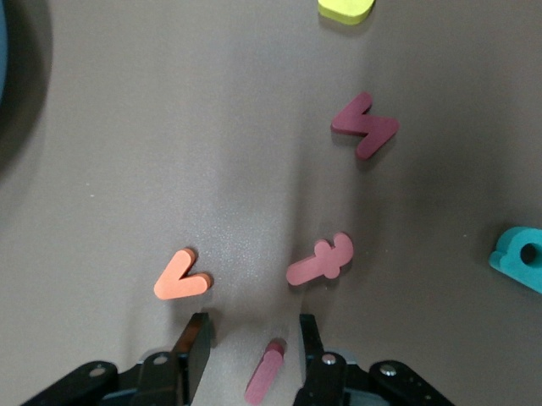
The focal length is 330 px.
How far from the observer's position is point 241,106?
0.159 meters

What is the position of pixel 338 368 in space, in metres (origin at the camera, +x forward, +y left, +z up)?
(0.110, -0.022, -0.055)

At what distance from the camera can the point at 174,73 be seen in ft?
0.529

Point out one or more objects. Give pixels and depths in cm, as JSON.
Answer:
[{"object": "dark red zigzag letter", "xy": [365, 128], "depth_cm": 14.8}]

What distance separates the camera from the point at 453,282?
0.150m

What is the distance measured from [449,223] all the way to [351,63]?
0.088m

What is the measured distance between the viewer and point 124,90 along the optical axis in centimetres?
16.3

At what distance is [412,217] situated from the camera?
15.2cm

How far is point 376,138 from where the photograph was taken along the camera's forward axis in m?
0.148

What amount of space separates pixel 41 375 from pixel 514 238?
0.769 feet

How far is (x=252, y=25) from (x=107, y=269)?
140 millimetres

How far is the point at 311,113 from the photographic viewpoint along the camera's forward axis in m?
0.156

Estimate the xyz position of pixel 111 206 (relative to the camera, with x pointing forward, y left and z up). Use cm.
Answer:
(16.3, 8.1, 0.0)

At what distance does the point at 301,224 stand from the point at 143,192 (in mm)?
79

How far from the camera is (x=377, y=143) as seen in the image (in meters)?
0.148
